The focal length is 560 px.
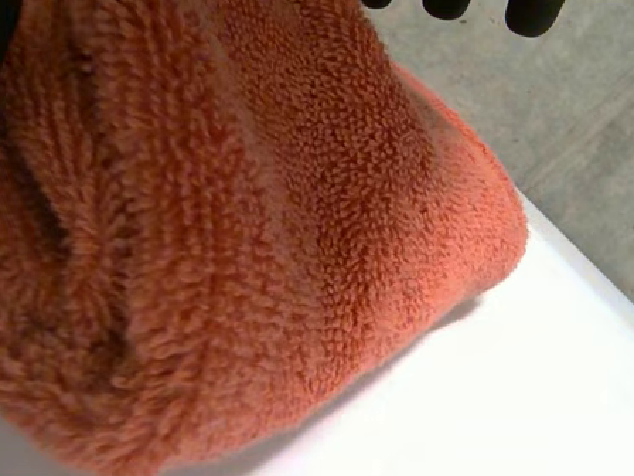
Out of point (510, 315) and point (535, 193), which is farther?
point (535, 193)

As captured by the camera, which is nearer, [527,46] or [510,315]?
[510,315]

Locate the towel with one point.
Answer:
(249, 224)

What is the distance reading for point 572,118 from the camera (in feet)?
2.129

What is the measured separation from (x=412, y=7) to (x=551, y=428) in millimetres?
666

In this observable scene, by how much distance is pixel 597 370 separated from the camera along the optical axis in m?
0.304

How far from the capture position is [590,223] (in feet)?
2.094

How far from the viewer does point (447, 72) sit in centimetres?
72.9

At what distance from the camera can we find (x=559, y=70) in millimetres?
655

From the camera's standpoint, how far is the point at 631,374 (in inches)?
13.80

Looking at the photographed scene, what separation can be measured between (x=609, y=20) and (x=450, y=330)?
0.567m

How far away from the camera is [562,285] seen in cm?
40.2

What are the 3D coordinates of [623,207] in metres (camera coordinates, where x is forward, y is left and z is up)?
(0.621, -0.328, 0.033)

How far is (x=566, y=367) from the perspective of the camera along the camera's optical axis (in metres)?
0.273

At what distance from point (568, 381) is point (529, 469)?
3.57 inches

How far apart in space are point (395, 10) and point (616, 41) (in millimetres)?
282

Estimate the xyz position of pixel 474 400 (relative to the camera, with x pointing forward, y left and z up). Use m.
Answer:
(0.189, -0.051, -0.053)
